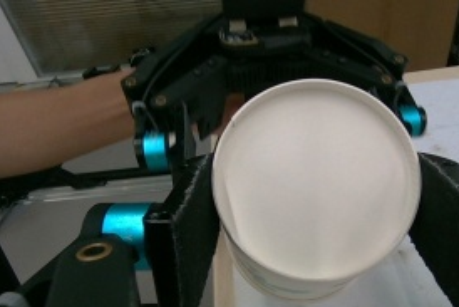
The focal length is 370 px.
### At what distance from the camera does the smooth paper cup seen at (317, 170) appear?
Somewhere near 0.098 meters.

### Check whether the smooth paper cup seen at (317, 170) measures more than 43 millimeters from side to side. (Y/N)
Y.

